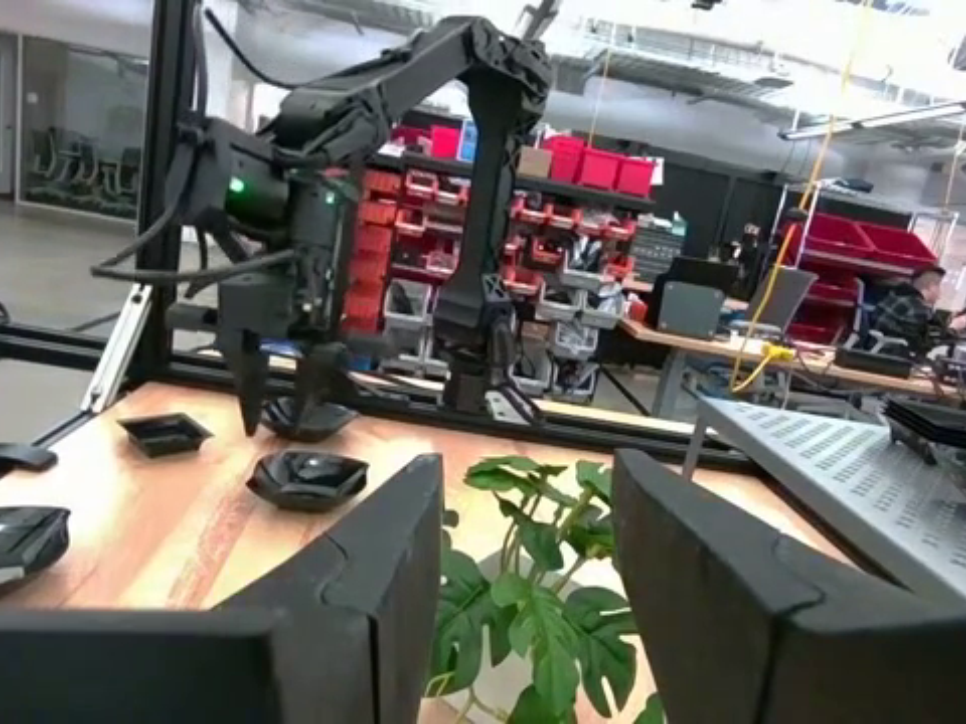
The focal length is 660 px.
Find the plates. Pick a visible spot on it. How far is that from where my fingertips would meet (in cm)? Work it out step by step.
Where the fingertips would meet: at (522, 478), depth ≈ 10.9 cm
Plates: at (308, 479), depth ≈ 51.6 cm
Ahead = object depth - fingertip depth = 51.6 - 10.9 = 40.7 cm
Right of the fingertips ≈ -12.9 cm
Down from the fingertips ≈ 7.1 cm
Total distance = √(ahead² + right² + down²) = √(40.7² + (-12.9)² + 7.1²) = 43.3 cm
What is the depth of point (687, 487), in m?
0.09
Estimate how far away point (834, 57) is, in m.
3.94
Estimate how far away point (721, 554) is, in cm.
7.0
